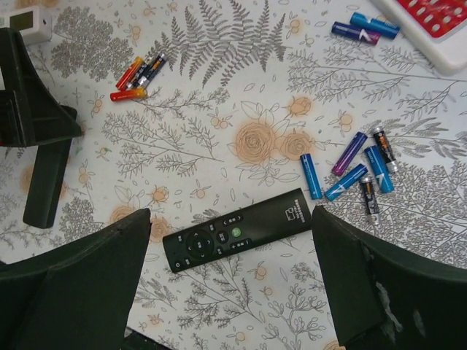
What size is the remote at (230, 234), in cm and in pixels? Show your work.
True span ≈ 14.9 cm
Opposite edges: (167, 257), (307, 207)
Span in the image = √((307 - 167)² + (257 - 207)²) = 149 px
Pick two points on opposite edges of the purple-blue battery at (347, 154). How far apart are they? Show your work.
True span ≈ 4.3 cm
Opposite edges: (335, 173), (363, 133)
Span in the image = √((363 - 335)² + (173 - 133)²) = 49 px
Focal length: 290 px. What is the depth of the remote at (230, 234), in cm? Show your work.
Distance = focal length × true span / span in the image = 290 × 14.9 / 149 = 29.0 cm
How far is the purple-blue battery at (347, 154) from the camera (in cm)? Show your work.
Distance = focal length × true span / span in the image = 290 × 4.3 / 49 = 25.4 cm
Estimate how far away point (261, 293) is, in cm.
28.0
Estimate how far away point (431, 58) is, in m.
0.24
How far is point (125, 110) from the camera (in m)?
0.33
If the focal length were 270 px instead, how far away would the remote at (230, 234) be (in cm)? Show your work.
Distance = focal length × true span / span in the image = 270 × 14.9 / 149 = 27.0 cm
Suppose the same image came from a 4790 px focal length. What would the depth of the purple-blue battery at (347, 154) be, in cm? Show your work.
Distance = focal length × true span / span in the image = 4790 × 4.3 / 49 = 420.3 cm
